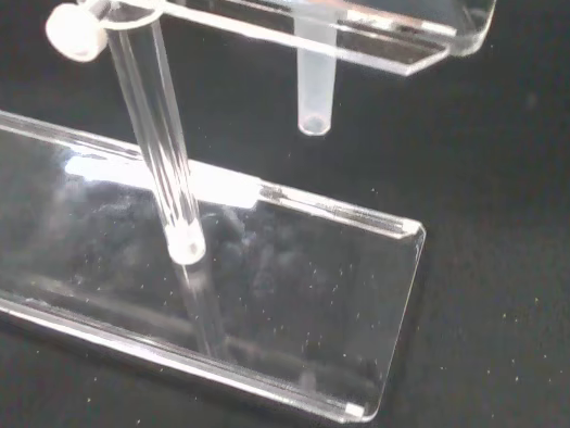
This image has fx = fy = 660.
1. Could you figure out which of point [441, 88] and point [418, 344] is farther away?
point [441, 88]
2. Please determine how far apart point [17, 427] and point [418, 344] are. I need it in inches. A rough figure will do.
about 6 inches
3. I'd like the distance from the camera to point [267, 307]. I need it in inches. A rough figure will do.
about 11 inches
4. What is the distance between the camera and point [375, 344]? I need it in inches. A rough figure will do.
about 11 inches
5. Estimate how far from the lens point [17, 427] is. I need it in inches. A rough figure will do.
about 10 inches
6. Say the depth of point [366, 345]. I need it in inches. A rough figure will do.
about 11 inches
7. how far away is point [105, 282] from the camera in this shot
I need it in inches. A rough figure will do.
about 12 inches
